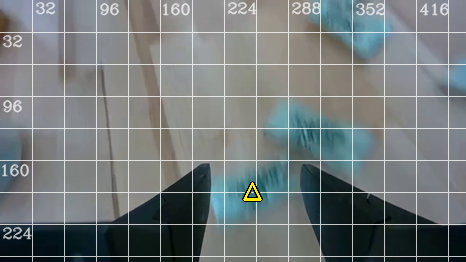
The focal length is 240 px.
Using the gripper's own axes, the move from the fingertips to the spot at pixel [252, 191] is 0.1 centimeters to the left, 1.6 centimeters down and 1.1 centimeters forward.
